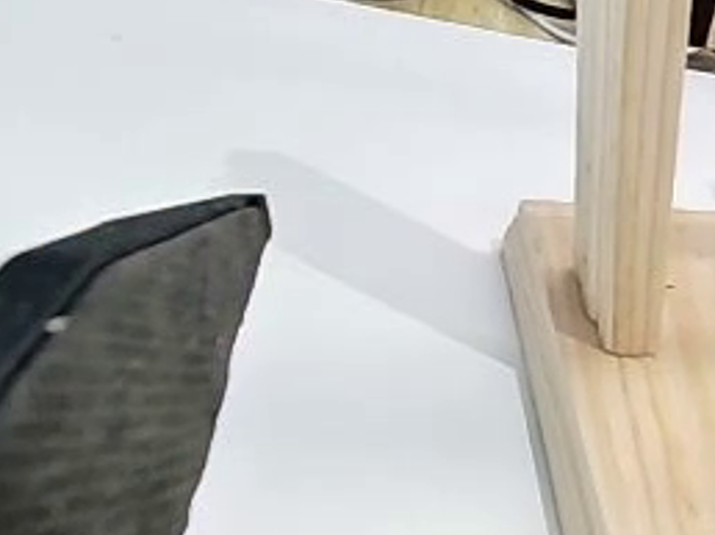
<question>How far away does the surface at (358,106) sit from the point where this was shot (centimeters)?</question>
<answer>35.6</answer>
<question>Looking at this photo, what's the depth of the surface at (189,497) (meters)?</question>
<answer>0.092</answer>
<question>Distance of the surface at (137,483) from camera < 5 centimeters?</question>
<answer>no</answer>
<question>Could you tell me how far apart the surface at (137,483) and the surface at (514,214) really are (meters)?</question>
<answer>0.253</answer>
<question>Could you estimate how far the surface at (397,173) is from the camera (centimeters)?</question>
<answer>32.8</answer>
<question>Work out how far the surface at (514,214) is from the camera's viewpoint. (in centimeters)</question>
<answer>31.8</answer>
